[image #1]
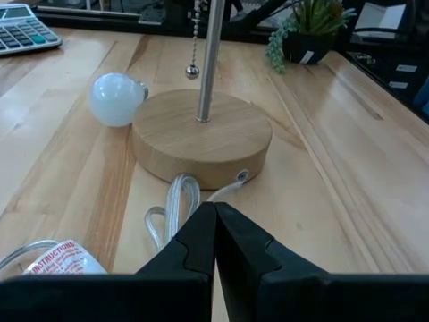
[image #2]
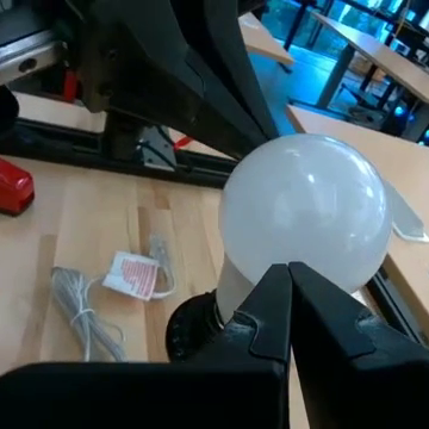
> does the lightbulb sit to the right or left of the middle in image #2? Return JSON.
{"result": "right"}
